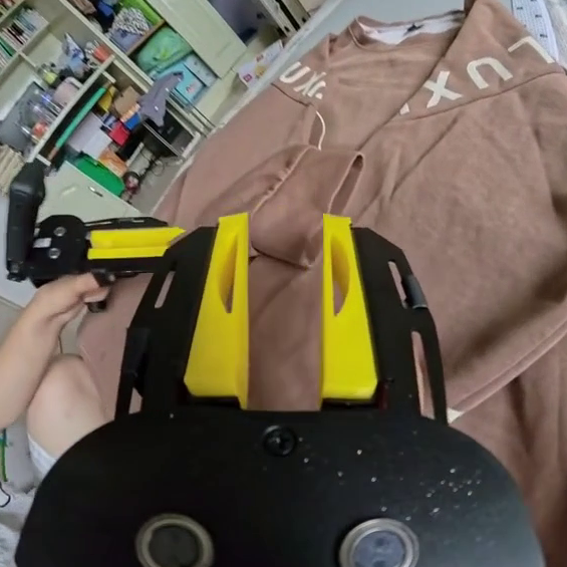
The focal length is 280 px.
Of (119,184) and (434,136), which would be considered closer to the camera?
(434,136)

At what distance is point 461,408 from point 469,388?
1.8 centimetres

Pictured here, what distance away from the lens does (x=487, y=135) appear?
241 millimetres

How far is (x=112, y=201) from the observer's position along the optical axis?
2495 millimetres

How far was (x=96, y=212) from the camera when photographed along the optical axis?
2401mm

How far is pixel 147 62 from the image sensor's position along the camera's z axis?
2182 mm

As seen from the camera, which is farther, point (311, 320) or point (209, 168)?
point (209, 168)

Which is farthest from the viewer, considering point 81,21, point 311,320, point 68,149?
point 68,149

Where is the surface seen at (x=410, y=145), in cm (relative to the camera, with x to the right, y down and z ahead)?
(16.0, -16.5, 29.8)

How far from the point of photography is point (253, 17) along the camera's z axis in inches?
102.50

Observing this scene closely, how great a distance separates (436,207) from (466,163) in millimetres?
67

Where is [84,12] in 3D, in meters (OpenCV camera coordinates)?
(-2.019, -2.498, 1.458)

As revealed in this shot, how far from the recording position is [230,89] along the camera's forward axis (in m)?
2.75

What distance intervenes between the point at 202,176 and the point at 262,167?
0.18 meters

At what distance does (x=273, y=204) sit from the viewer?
384mm

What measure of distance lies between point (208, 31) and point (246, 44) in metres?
0.57

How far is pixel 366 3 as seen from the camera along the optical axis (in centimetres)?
59.6

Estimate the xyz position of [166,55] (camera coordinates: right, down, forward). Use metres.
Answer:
(-1.309, -2.382, 2.215)

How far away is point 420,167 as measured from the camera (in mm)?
280

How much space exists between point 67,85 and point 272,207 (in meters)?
3.04

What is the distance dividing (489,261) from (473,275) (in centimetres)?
2.0

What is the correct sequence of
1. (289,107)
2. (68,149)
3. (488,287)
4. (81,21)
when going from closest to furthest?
1. (488,287)
2. (289,107)
3. (81,21)
4. (68,149)
